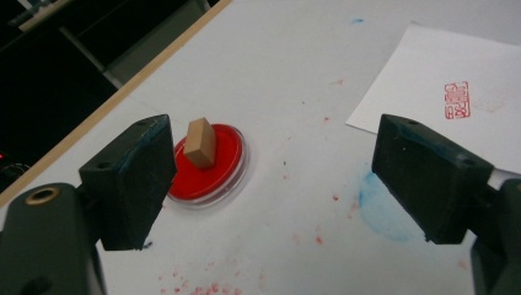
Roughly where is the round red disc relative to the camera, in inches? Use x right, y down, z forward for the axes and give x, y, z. (-2.0, 1.1, 8.3)
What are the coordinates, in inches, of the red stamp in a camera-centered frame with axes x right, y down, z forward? (5.4, -1.6, 7.2)
